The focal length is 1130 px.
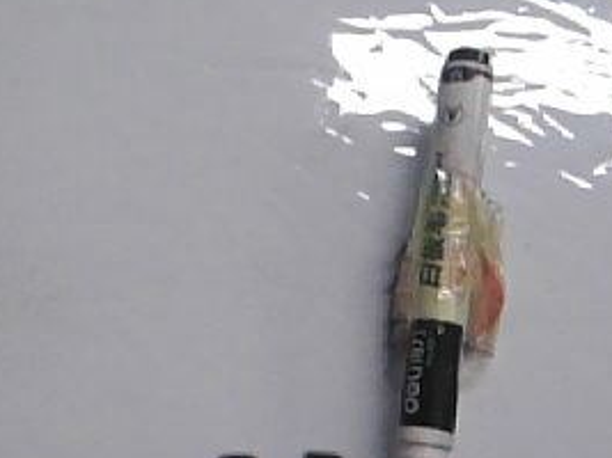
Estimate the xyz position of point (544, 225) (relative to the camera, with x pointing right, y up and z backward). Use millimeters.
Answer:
(68, 1, -326)

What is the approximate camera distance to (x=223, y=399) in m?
0.302

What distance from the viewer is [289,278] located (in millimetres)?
316

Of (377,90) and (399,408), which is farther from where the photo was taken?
(377,90)

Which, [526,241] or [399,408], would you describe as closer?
[399,408]

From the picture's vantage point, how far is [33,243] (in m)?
0.315

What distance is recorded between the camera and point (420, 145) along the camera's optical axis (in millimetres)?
333

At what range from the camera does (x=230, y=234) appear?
319 mm

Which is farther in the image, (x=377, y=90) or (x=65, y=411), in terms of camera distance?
(x=377, y=90)

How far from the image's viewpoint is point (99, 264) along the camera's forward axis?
1.030 feet

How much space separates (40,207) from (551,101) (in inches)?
6.06

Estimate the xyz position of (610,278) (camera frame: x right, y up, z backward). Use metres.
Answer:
(0.086, -0.014, -0.321)

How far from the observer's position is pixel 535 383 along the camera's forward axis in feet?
1.014

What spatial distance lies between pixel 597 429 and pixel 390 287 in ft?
0.218

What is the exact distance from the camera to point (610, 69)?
0.346 m

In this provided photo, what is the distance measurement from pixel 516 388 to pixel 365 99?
9.5 cm

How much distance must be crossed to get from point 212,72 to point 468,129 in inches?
3.17

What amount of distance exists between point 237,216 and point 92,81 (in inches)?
2.40

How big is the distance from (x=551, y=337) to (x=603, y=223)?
0.039m

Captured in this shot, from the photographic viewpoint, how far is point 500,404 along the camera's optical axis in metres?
0.306

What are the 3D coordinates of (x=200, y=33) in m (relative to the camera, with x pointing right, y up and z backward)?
(-0.032, 0.060, -0.342)
